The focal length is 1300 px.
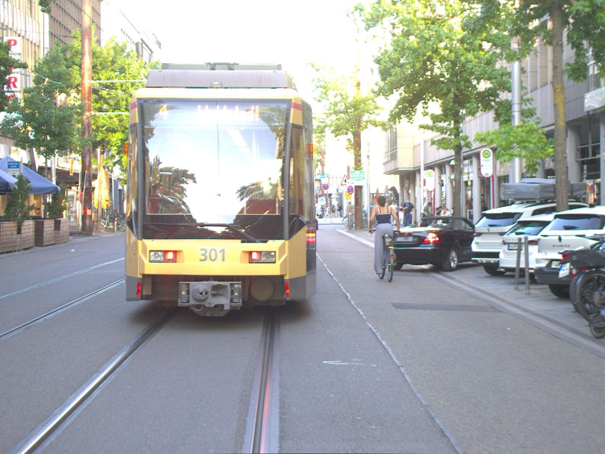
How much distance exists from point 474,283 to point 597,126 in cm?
1567

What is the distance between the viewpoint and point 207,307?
15047 mm

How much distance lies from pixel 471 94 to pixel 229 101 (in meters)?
25.0

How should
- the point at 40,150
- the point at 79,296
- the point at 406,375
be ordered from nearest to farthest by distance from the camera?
the point at 406,375, the point at 79,296, the point at 40,150

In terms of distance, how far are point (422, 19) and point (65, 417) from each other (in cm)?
2977

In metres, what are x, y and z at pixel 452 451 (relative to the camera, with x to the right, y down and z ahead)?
(0.96, 1.43, 8.32)

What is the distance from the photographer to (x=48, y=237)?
4842 centimetres

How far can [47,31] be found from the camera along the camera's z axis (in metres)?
73.7

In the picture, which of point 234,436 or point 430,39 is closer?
point 234,436

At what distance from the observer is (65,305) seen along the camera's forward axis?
20116 mm

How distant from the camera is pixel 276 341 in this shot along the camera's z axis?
48.3ft

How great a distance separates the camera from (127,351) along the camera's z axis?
13.7 m

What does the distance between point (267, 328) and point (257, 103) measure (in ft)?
9.10

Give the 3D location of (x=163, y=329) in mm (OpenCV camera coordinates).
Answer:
(-1725, 1260, 16031)

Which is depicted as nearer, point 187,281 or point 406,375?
point 406,375

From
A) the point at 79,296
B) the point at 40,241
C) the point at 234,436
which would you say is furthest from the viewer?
the point at 40,241

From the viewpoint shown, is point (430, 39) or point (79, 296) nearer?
point (79, 296)

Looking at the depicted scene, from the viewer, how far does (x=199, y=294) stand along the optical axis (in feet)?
49.2

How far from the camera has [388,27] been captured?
129 ft

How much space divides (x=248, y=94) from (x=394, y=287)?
381 inches

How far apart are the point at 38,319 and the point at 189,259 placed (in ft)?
11.4

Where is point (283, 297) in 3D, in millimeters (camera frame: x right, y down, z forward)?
(-243, 879, 16322)

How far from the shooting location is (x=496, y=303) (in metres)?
21.6
